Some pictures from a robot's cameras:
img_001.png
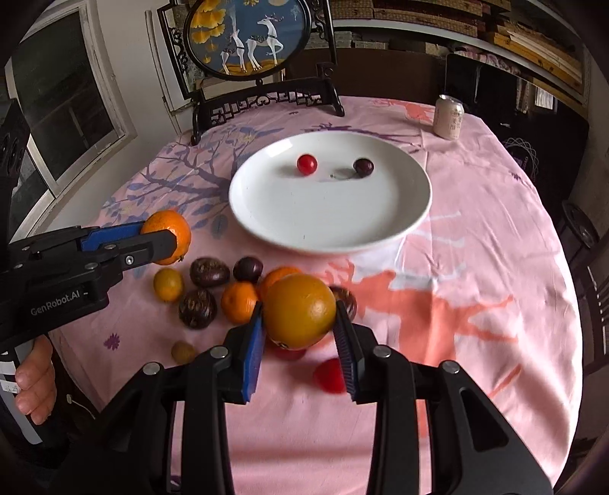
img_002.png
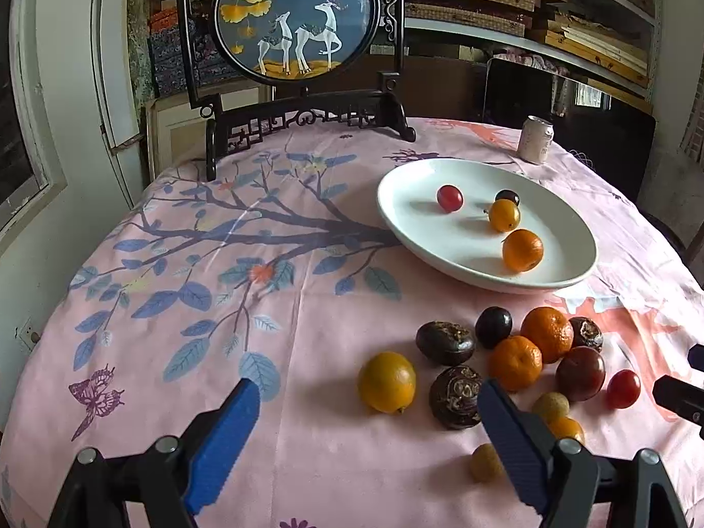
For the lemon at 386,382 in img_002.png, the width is 35 mm.
